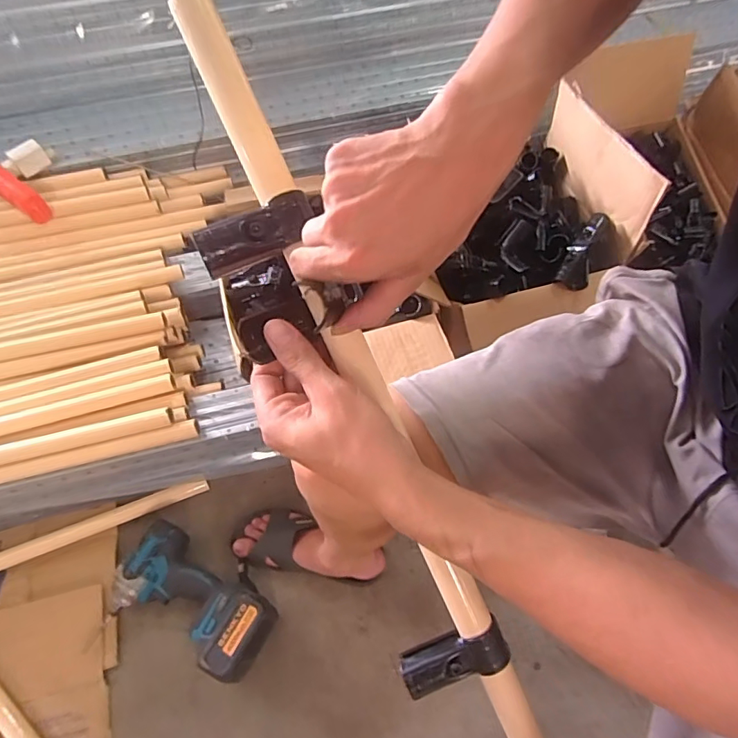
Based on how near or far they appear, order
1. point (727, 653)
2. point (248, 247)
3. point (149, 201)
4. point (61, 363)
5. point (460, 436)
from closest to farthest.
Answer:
point (727, 653) → point (248, 247) → point (460, 436) → point (61, 363) → point (149, 201)

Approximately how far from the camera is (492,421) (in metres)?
0.377

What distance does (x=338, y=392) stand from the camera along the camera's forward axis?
30.5 centimetres

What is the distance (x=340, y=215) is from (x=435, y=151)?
0.062 m

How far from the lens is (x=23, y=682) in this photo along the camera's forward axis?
2.485ft

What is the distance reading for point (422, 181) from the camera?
0.269m

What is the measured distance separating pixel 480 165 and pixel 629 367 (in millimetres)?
224

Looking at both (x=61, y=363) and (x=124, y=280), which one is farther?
(x=124, y=280)

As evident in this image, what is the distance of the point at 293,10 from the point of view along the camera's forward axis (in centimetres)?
106.1

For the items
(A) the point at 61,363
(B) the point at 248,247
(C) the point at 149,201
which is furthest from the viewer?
(C) the point at 149,201

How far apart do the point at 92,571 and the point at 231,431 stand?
32.4 cm

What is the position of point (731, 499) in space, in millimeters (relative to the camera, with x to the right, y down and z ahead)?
(264, 95, 344)

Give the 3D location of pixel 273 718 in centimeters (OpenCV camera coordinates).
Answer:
(-13.9, 51.2, 72.8)

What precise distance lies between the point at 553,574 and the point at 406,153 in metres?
0.244

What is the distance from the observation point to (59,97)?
3.475 ft

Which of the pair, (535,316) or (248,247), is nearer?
(248,247)

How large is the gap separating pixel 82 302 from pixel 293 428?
2.437 ft

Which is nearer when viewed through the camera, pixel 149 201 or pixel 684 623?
pixel 684 623

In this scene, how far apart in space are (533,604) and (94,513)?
81.7cm

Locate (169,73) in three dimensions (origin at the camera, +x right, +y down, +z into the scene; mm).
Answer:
(-405, -606, 1077)

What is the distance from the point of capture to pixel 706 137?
2.977 ft

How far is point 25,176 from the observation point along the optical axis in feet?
3.279

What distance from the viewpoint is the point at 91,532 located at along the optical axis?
33.41 inches
